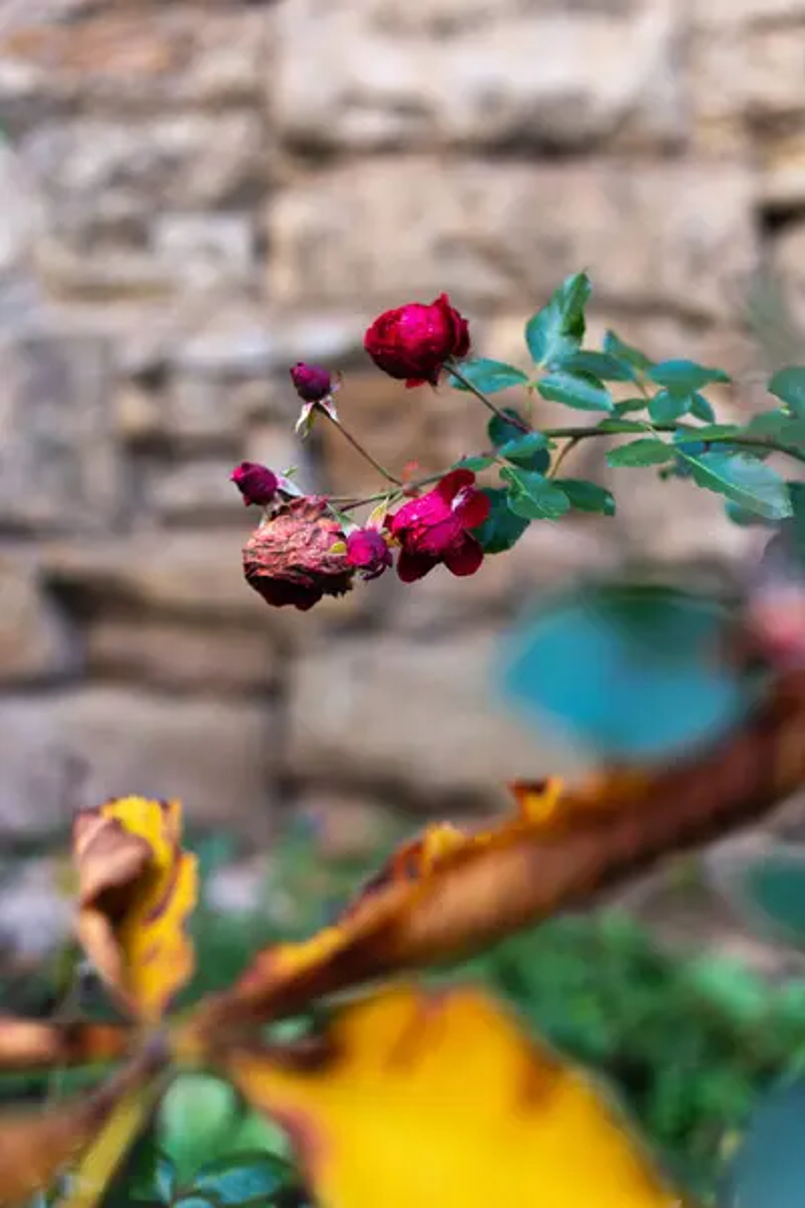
Question: Measured side to side, is the withered rose at (298, 556) larger than 50 millimetres? Return a boolean.
Answer: False

Question: Measured side to side, is the rose blossom cluster larger than 60 millimetres? Return a boolean.
Answer: True

Question: Measured side to side, is the curled dry leaf at (135, 898) larger than 20 millimetres? Return a boolean.
Answer: True

Question: Measured side to side, is the red rose at (441, 528) larger than 25 millimetres? Return a boolean.
Answer: True

Question: I need the length of the curled dry leaf at (135, 898). (in mm)
Answer: 57 millimetres.

Question: Longest side of the stone block at (516, 234) — how long, in mm?
Answer: 482 millimetres.

